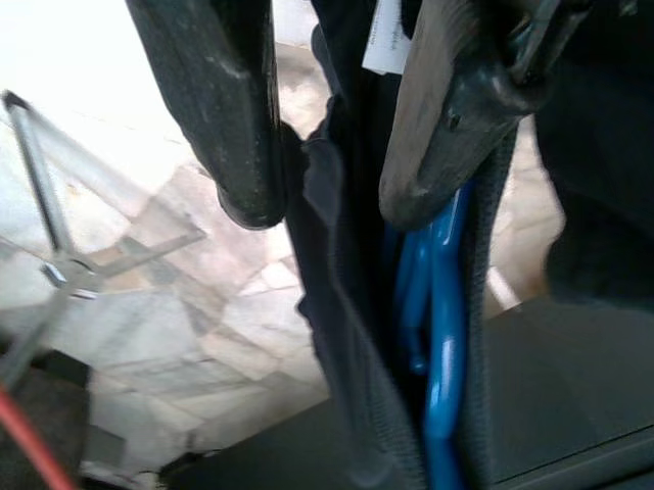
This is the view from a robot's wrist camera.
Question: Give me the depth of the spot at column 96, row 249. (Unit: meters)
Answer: 0.940

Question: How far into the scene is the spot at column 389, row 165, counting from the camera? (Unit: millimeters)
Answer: 92

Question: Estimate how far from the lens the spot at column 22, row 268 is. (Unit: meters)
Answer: 0.909

